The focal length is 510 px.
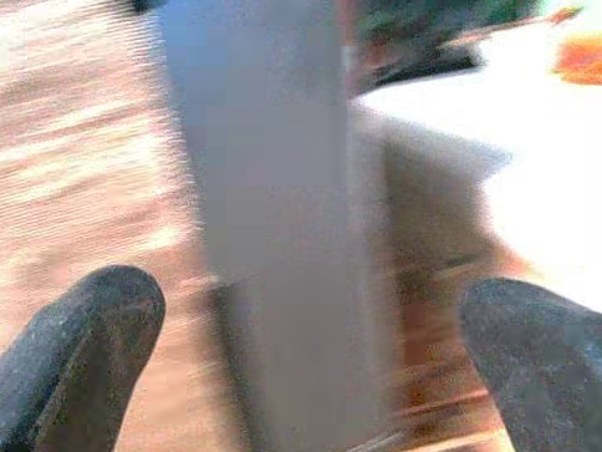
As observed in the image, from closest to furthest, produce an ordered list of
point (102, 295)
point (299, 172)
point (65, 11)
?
point (102, 295)
point (65, 11)
point (299, 172)

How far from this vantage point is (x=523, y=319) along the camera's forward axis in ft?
0.27

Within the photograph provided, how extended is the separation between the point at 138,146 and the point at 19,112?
4.5cm

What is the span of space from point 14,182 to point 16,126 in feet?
0.07

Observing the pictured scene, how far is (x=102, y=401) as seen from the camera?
0.07 m

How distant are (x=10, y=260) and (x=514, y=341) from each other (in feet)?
0.63

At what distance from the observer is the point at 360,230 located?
0.27 metres

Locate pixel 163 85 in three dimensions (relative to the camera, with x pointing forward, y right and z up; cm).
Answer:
(20.9, -5.7, 5.8)

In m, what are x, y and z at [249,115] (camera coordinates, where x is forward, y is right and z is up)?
(0.231, -0.024, 0.050)

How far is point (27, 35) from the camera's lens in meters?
0.18

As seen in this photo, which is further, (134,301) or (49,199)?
(49,199)

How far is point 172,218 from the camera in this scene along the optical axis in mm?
218

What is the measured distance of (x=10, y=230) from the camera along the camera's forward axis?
7.75 inches

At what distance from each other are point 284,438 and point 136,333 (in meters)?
0.25

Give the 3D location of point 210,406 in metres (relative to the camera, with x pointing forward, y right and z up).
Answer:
(0.280, -0.051, -0.102)

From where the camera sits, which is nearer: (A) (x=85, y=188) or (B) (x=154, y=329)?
(B) (x=154, y=329)

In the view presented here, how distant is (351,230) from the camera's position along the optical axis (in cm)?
27.2

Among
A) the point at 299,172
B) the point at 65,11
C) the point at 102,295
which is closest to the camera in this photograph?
the point at 102,295

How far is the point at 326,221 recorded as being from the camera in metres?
0.27

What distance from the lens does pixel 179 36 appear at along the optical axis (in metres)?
0.21

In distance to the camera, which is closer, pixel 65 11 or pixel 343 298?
pixel 65 11

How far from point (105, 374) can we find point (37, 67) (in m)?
0.15
